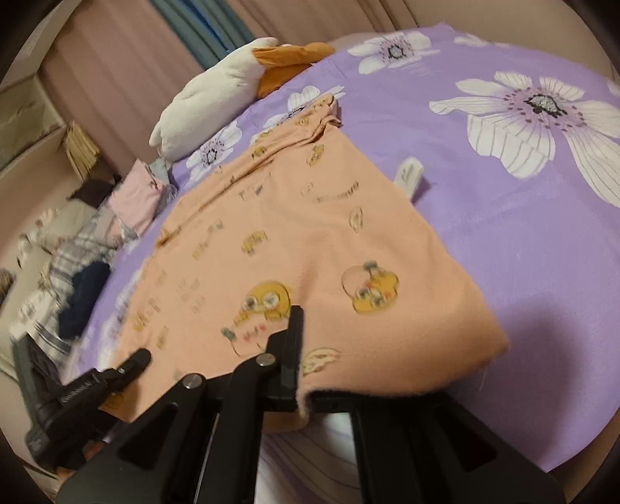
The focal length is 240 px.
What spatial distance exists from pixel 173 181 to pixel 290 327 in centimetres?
73.5

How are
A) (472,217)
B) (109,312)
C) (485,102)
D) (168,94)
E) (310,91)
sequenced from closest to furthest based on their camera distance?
(472,217)
(485,102)
(109,312)
(310,91)
(168,94)

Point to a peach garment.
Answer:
(294, 225)

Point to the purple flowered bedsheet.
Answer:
(522, 240)

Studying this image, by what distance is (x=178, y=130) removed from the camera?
0.538 meters

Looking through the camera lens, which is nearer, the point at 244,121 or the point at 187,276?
the point at 187,276

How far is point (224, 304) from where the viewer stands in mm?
136

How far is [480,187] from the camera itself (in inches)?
3.87

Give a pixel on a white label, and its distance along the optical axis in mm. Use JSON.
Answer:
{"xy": [408, 174], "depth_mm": 124}

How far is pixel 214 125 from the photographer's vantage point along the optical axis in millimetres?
552

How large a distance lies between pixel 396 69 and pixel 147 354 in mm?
531

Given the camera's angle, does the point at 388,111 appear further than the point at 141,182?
No

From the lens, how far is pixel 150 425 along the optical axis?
0.132ft

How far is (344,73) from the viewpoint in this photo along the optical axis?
43.7 centimetres

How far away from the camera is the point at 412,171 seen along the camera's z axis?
4.79 inches

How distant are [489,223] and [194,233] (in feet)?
0.886

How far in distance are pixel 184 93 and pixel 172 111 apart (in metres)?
0.063

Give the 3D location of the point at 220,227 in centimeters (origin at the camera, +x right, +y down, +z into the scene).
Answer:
(-8.2, -2.4, 20.9)

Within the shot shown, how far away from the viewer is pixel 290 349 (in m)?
0.079

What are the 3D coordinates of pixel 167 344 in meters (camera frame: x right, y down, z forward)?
(-0.104, 0.066, 0.142)
